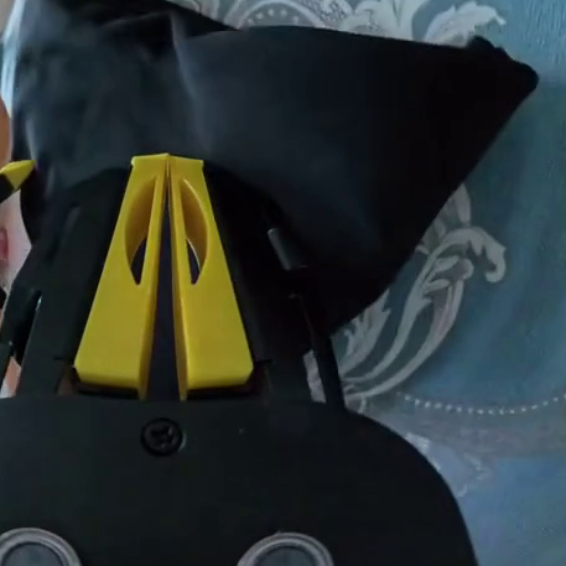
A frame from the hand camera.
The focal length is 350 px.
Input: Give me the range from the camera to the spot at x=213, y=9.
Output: 16.2 cm
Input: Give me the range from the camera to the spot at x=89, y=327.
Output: 6.5 cm
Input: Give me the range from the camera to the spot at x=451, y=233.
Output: 13.3 cm
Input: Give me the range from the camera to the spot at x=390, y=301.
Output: 15.2 cm
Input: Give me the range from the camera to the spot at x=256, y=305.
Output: 8.0 cm
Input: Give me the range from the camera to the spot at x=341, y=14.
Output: 12.8 cm
